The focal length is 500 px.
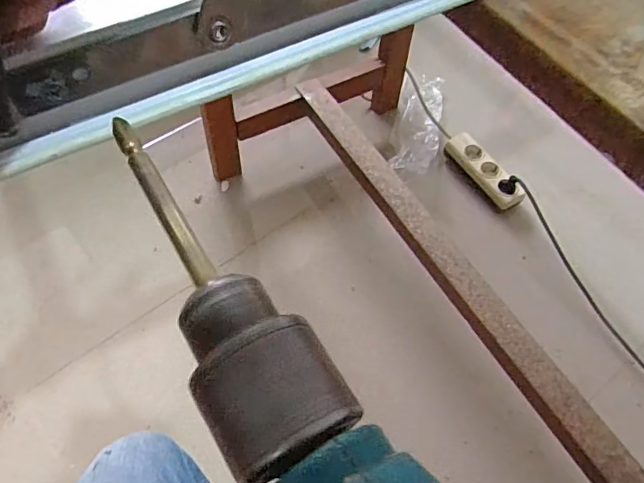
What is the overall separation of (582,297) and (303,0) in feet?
2.800

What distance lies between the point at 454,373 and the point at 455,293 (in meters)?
0.158

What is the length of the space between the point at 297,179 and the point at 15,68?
92.8cm

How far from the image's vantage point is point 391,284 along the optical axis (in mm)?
914

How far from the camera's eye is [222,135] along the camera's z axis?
95.8 centimetres

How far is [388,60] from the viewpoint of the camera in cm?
104.6

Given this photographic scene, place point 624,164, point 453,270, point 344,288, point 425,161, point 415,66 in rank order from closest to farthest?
point 624,164 → point 453,270 → point 344,288 → point 425,161 → point 415,66

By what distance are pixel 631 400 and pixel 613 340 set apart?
97 mm

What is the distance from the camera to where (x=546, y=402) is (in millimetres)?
688

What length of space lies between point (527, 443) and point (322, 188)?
60.2 cm

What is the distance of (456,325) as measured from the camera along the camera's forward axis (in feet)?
2.863

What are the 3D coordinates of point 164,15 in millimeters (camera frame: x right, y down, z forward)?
(-52, -75, 168)

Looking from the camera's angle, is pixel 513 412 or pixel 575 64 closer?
pixel 575 64

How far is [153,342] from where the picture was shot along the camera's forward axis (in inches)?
34.52

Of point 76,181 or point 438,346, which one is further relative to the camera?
point 76,181

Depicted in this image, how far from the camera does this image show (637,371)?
2.736ft

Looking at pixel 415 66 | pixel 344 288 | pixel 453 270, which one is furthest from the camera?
pixel 415 66

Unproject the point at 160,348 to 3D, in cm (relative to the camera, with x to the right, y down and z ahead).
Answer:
(-28.7, 19.0, 87.2)

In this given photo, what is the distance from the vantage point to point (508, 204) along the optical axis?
0.990 m

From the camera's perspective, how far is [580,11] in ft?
0.743

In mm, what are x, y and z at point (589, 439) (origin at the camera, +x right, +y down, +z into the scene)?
(347, 258, 660)

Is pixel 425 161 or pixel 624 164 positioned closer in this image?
pixel 624 164

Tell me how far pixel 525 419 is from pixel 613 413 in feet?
0.512
